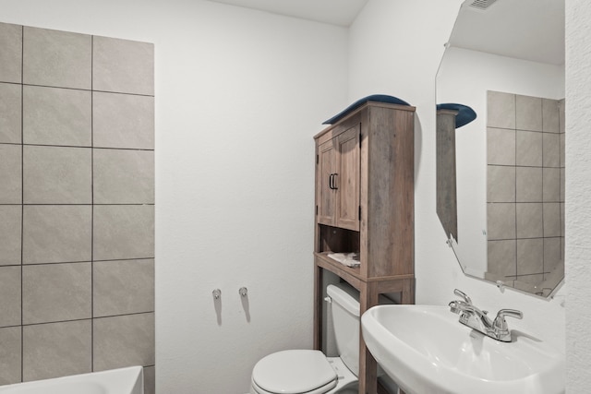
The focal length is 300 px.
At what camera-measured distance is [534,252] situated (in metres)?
0.88

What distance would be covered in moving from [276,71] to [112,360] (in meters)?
1.92

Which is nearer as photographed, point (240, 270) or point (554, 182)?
point (554, 182)

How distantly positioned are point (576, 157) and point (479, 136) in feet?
2.10

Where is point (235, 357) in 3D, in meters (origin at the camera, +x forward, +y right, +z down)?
(1.85, -0.36, 0.97)

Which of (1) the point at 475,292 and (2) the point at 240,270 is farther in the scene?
(2) the point at 240,270

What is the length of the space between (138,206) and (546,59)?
185 cm

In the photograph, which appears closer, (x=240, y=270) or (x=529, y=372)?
(x=529, y=372)

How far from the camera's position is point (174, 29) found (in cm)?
175

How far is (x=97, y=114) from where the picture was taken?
163 centimetres

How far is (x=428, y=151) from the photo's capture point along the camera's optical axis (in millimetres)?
1300

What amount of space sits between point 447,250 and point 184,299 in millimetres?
1420

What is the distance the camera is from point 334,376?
1.52 meters

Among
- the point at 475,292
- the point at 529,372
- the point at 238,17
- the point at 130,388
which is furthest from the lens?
the point at 238,17

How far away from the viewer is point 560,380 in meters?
0.68

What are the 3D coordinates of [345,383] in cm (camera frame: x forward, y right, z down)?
(152, 25, 93)

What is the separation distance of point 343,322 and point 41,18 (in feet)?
7.29

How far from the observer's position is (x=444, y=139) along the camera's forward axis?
3.93 feet

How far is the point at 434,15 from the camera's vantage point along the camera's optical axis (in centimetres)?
127

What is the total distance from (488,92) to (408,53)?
548 millimetres

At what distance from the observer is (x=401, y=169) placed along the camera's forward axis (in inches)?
54.2

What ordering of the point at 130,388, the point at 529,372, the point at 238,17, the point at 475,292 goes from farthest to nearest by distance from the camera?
1. the point at 238,17
2. the point at 130,388
3. the point at 475,292
4. the point at 529,372

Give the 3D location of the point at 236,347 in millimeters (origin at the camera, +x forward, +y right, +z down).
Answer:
(1854, -356, 915)
